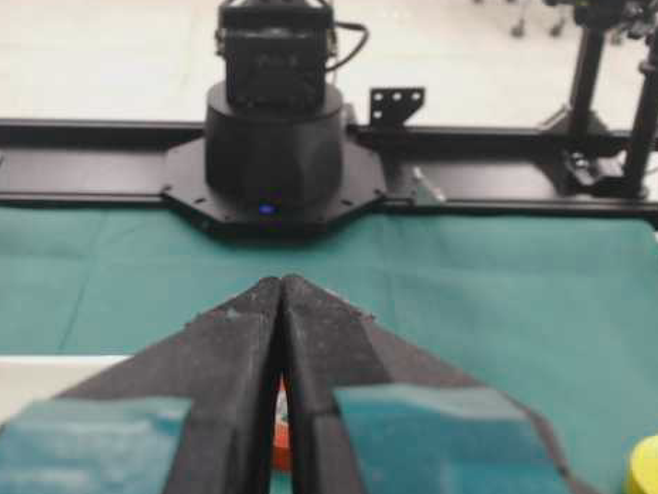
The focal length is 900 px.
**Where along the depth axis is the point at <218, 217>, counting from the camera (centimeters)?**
about 77.8 cm

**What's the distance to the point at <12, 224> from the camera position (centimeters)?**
about 78.0 cm

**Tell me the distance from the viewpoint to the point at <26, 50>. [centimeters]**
about 377.5 cm

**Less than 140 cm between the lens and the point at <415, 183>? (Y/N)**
Y

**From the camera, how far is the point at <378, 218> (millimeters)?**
about 833 mm

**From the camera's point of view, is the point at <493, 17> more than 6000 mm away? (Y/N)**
N

